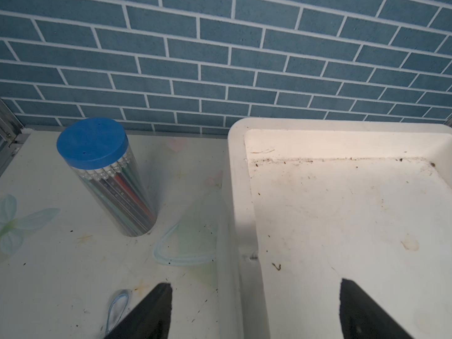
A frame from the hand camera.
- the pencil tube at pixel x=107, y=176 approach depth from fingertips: 0.160 m
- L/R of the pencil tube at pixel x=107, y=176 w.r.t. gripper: left
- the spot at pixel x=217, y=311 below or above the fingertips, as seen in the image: below
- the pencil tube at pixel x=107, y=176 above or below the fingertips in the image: above
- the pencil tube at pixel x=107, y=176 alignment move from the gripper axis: 0.178 m left / 0.037 m down
